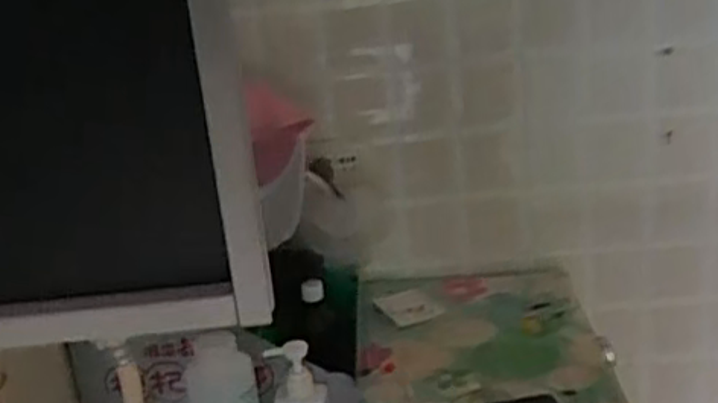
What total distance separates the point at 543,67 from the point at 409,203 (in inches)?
10.18

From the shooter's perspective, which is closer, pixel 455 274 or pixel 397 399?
pixel 397 399

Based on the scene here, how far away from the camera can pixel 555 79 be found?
121.9cm

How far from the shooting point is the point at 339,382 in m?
0.992

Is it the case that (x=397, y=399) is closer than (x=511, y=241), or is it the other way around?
(x=397, y=399)

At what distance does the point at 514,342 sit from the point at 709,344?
378mm

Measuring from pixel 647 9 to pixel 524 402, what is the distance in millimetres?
552

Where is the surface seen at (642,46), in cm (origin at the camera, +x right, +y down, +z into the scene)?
(38.8, -21.2, 122.3)

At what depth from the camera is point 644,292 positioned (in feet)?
4.450

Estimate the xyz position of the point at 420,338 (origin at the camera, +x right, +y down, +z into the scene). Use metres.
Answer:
(0.084, 0.186, 1.205)

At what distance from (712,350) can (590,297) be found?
0.205 metres

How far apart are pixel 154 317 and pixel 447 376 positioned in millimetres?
787

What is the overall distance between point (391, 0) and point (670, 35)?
0.403 meters

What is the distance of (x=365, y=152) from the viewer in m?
1.268

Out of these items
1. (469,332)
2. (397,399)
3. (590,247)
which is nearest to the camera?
(397,399)

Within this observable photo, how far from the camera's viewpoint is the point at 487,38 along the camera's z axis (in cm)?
131.6

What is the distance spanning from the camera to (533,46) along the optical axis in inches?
46.98

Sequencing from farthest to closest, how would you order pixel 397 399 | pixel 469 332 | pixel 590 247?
pixel 590 247 > pixel 469 332 > pixel 397 399

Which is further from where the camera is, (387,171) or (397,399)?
(387,171)

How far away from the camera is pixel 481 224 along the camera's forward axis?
130.2cm

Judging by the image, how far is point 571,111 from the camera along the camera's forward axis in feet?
4.067

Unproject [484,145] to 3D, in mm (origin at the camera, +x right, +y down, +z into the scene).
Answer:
(179, -80, 1270)

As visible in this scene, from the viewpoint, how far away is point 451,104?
1347mm
